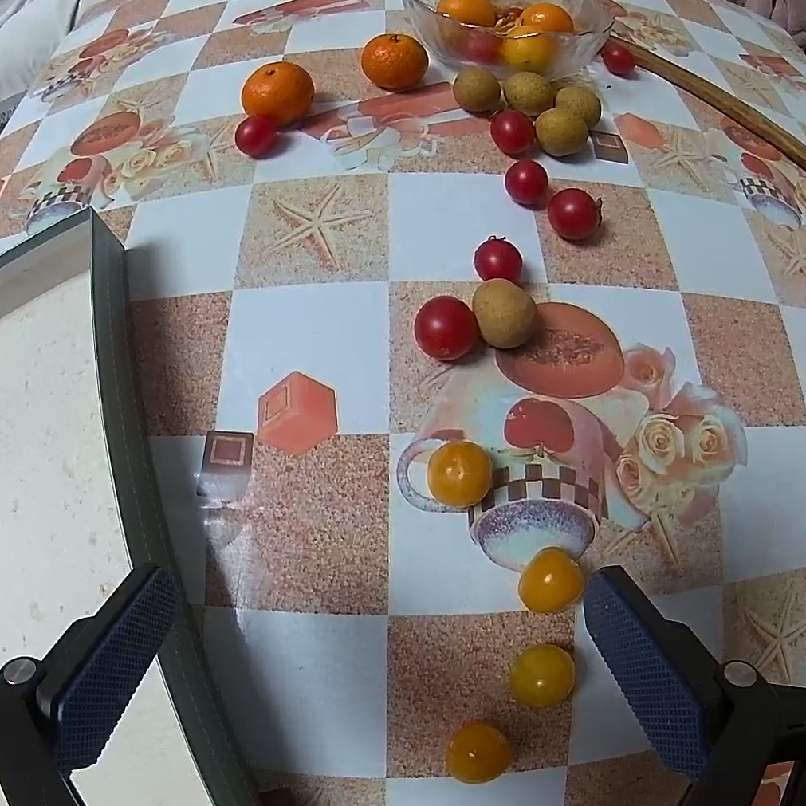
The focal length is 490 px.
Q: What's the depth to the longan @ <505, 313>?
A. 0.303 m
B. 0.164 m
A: B.
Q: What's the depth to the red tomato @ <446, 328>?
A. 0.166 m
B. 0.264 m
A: A.
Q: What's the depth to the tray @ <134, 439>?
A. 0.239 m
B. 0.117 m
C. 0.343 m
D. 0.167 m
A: D.
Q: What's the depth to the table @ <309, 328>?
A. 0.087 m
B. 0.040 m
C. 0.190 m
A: C.
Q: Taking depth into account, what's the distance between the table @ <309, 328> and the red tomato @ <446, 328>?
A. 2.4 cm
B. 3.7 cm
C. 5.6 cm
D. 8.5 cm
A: C.
